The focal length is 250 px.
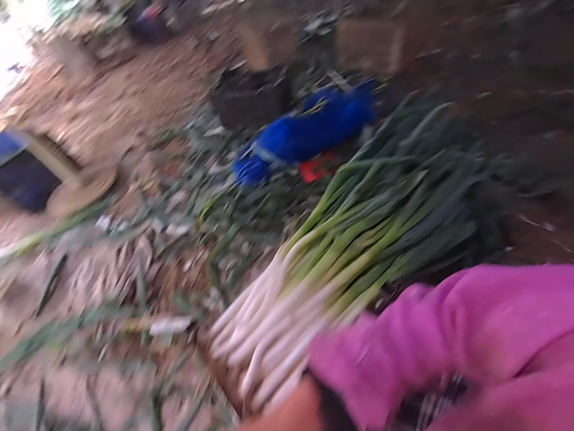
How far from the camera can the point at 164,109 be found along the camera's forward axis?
7.017 feet

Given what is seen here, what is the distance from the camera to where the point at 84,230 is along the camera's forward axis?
1226 millimetres

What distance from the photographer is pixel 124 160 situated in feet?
5.174

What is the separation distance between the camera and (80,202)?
137.5cm

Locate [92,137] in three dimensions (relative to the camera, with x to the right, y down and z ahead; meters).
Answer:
(-1.561, -0.623, 1.971)

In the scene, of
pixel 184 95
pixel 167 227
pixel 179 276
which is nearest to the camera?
pixel 179 276

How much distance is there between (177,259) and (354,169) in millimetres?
874

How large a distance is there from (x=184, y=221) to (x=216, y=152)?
528 mm

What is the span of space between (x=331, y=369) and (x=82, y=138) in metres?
2.511

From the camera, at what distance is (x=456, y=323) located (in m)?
0.249

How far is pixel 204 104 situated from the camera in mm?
1743

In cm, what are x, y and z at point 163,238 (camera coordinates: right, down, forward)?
(-58.6, 10.7, 116.7)

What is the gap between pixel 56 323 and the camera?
952 millimetres

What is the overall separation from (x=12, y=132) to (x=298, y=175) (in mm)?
1479

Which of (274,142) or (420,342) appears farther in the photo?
(274,142)

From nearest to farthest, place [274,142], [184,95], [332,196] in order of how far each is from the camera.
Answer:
1. [332,196]
2. [274,142]
3. [184,95]

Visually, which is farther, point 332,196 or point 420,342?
point 332,196

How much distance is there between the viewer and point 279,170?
1221 millimetres

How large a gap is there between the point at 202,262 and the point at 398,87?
157.9 centimetres

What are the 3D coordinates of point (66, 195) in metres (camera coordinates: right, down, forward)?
(-1.257, -0.116, 1.401)

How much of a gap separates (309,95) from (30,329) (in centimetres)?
182.2

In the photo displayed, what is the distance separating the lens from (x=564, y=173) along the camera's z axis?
105.7 centimetres

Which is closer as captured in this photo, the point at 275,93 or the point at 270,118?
the point at 275,93
